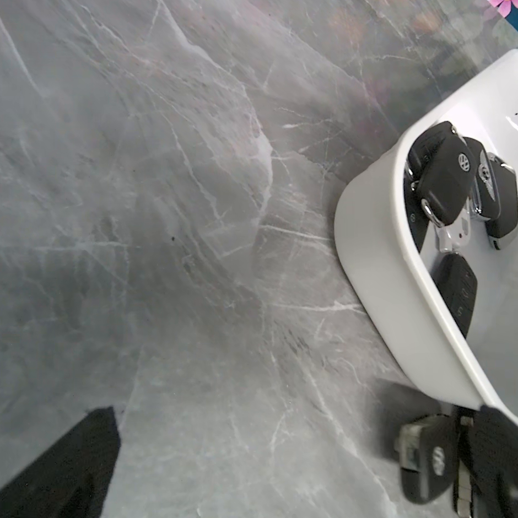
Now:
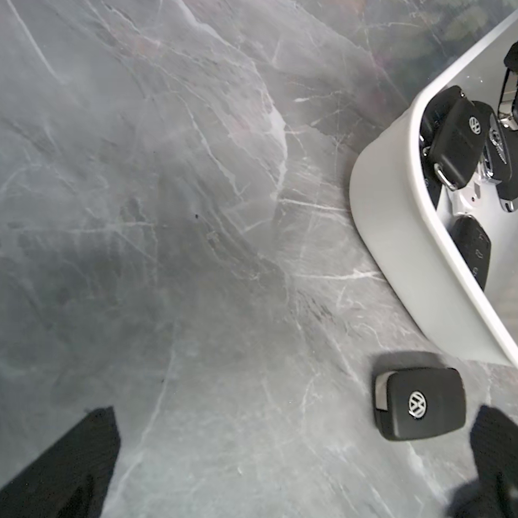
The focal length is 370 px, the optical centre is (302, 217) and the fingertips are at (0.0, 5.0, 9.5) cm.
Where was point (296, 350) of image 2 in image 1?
[268, 383]
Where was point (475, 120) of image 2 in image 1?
[465, 157]
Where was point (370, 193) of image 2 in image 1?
[354, 225]
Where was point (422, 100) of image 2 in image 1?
[410, 136]
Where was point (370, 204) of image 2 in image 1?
[353, 236]
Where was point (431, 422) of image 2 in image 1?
[407, 467]
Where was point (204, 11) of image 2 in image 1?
[197, 33]
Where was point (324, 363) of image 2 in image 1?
[298, 399]
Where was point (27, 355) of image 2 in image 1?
out of view
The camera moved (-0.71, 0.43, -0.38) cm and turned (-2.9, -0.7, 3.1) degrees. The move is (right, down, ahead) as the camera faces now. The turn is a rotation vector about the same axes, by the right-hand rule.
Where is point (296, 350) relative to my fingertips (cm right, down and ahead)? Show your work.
In image 1: (268, 383)
Lens distortion: small
Corrected for the turn = (268, 383) rotated by (2.9, 0.7, -3.1) degrees = (282, 362)
Disparity in x = 282 - 296 = -14 px
Pixels from centre = 282 - 302 = -20 px
Depth = (focal length * move right - pixels from centre * move ahead) / disparity = (370 * (-0.71) - (-20) * (-0.38)) / (-14) = (-262.7 - 7.6) / (-14) = -270.3 / (-14) = 19.3 cm
Right of the camera: about -0.3 cm
Down from the camera: about 6.5 cm
From the fingertips = (right, down, depth) - fingertips = (-0.3, 6.5, 19.3) - (0.0, 5.0, 9.5) = (-0.3, 1.5, 9.8) cm
Between the fingers? no
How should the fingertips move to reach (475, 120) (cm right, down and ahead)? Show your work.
In image 1: (465, 157)
Lens distortion: small
Corrected for the turn = (465, 157) rotated by (2.9, 0.7, -3.1) degrees = (468, 128)
Disparity in y = 128 - 120 = 8 px, too small to triangulate
Depth by eye: about 26.1 cm
Right of the camera: about 12.3 cm
Down from the camera: about -6.4 cm
From the fingertips = (right, down, depth) - fingertips = (12.3, -6.4, 26.1) - (0.0, 5.0, 9.5) = (12.3, -11.4, 16.6) cm
Between the fingers? no
